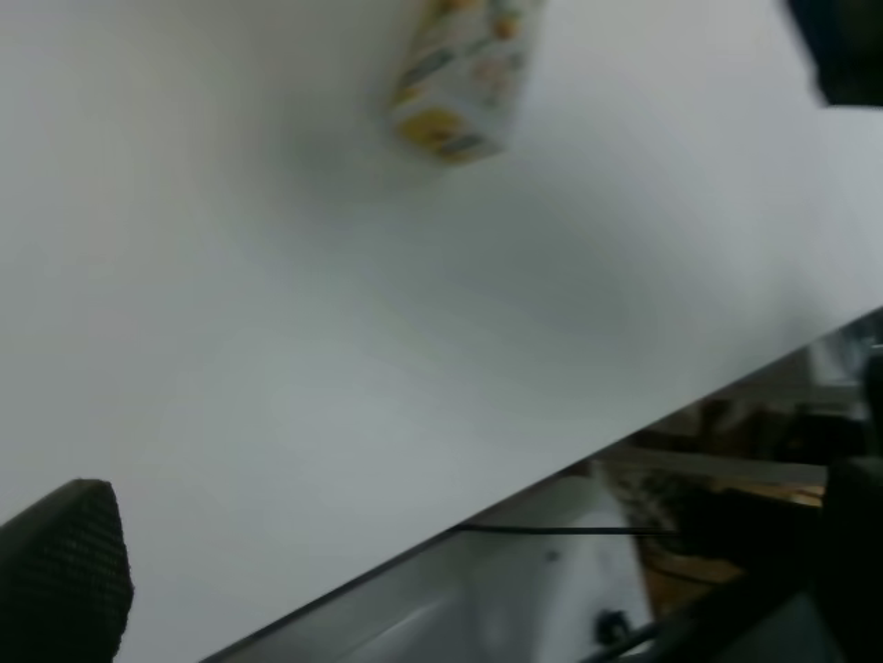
In the gripper's forward direction, the gap from the tips to the box at x=462, y=71 measures 26cm.
